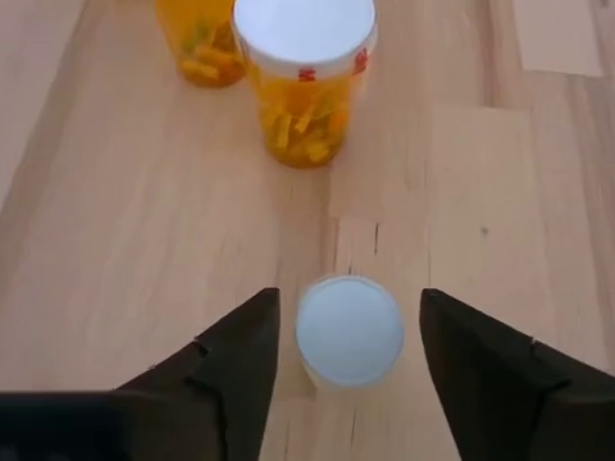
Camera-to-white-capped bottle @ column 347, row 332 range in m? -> 0.099
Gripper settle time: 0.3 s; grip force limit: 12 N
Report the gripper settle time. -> 0.3 s
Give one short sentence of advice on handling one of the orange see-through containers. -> Grip it gently around its sides and keep it upright so the contents don't spill.
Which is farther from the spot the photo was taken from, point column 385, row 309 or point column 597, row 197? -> point column 597, row 197
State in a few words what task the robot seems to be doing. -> Grasping a small white-topped object
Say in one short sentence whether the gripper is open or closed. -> The gripper is open, with its fingers on either side of a white-topped object.
